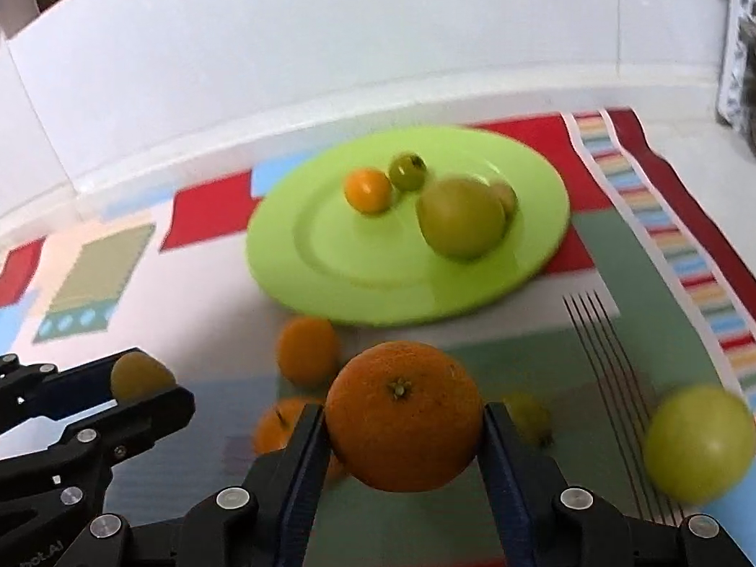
Measure the width of the yellow-green fruit near [459, 213] from the image.
[1] 1.9in [2] 1.4in
=> 1
Measure the width of the large orange near [402, 408] from the image.
[1] 0.8in [2] 1.5in
=> 2
Now determine: the green tomato near [703, 431] or the yellow-green fruit near [459, 213], which is farther from the camera?
[1] the yellow-green fruit [2] the green tomato
=> 1
Distance of the yellow-green fruit near [459, 213] relative to the green tomato near [703, 431]?
[1] 11.2in [2] 6.4in [3] 19.7in [4] 34.5in
=> 2
